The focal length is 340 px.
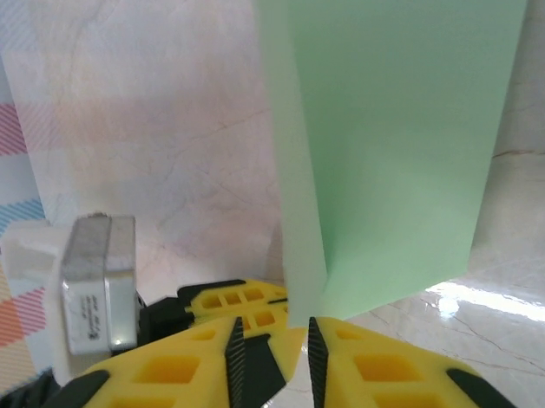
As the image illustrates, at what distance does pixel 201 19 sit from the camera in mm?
200

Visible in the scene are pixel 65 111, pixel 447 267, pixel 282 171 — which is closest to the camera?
pixel 447 267

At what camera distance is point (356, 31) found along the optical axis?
0.135 m

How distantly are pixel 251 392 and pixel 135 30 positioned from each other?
256 mm

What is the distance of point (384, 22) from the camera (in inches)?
4.98

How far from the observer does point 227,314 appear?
17.4cm

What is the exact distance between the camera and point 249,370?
16.0 centimetres

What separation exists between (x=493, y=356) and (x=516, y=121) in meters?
0.092

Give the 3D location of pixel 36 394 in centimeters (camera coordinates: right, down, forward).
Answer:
(-11.1, 9.0, 15.9)

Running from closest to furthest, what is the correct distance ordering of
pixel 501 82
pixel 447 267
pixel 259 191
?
pixel 501 82 → pixel 447 267 → pixel 259 191

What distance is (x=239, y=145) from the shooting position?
20.7 centimetres

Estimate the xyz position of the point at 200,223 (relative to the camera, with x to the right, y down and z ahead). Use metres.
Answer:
(-0.055, 0.015, 0.258)

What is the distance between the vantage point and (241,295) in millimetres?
187

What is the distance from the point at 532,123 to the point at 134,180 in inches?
11.79

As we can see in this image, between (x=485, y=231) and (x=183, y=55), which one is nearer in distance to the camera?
(x=485, y=231)

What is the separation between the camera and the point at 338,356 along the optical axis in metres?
0.067

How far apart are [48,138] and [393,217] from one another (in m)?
0.507

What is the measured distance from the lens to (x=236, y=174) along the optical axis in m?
0.215

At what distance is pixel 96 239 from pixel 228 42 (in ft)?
0.423

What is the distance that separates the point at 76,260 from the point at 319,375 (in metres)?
0.088

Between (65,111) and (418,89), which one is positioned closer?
(418,89)

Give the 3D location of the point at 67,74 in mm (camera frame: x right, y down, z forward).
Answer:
(-223, -141, 367)

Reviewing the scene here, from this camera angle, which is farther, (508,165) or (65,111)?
(65,111)
